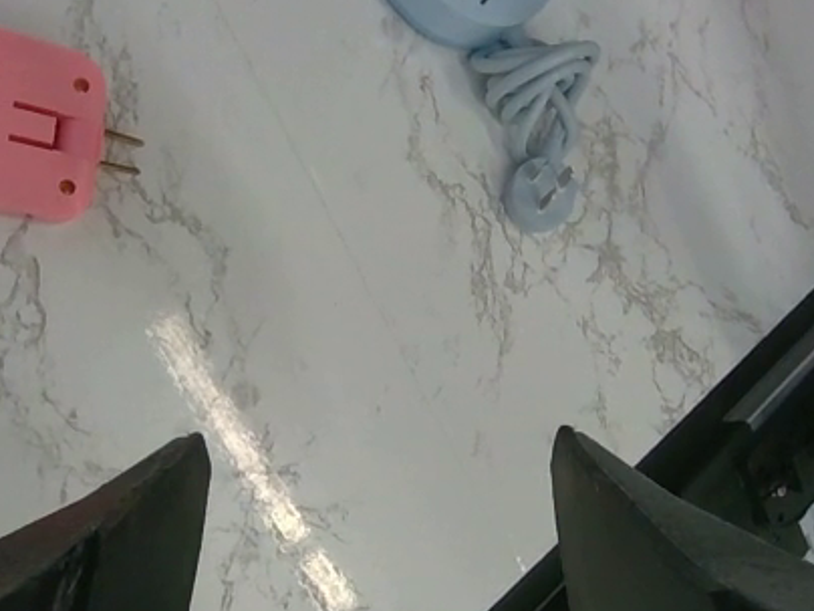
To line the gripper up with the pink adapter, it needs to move 5.2 in to the left.
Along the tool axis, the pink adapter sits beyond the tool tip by 6.5 in.
